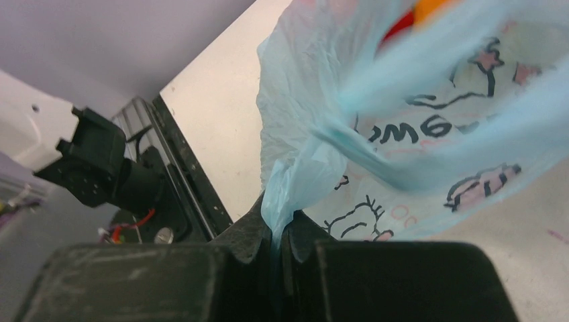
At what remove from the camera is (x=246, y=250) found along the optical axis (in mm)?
74

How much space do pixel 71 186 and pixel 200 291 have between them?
0.363 metres

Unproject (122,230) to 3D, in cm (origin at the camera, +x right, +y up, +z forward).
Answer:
(-22.7, -9.9, 41.1)

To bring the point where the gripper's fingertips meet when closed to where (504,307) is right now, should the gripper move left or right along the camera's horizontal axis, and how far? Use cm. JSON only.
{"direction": "right", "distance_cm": 2.6}

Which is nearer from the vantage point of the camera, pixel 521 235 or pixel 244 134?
pixel 521 235

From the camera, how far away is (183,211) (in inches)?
14.73

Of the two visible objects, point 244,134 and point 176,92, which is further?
point 176,92

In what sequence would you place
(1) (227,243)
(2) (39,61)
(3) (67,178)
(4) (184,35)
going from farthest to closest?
(4) (184,35) > (2) (39,61) > (3) (67,178) > (1) (227,243)

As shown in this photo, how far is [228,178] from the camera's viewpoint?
375 millimetres

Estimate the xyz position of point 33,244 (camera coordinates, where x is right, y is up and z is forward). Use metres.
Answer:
(-0.449, -0.152, 0.520)

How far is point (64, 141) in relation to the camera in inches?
11.42

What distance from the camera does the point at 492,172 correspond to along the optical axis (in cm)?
21.6

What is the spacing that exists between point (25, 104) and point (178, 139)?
0.224m

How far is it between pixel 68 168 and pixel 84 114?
0.199 ft

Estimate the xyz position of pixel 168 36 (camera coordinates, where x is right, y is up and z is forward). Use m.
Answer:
(-0.226, 0.247, 0.576)

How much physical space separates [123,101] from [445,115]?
0.596m

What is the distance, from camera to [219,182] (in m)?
0.379

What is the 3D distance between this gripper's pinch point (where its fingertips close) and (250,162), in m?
0.224

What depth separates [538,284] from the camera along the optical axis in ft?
0.626

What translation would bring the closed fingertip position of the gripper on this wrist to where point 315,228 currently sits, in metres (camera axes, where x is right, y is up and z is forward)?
(0.014, -0.003, -0.056)

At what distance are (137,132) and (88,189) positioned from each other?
8.79 inches

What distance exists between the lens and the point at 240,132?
16.03 inches

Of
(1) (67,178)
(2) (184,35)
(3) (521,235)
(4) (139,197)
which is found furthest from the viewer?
(2) (184,35)

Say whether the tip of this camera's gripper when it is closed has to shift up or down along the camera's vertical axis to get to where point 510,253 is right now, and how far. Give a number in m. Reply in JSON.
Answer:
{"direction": "down", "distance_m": 0.048}

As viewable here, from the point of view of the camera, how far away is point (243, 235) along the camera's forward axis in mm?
86

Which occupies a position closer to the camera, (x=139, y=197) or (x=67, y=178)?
(x=67, y=178)

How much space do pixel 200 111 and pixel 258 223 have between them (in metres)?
0.415
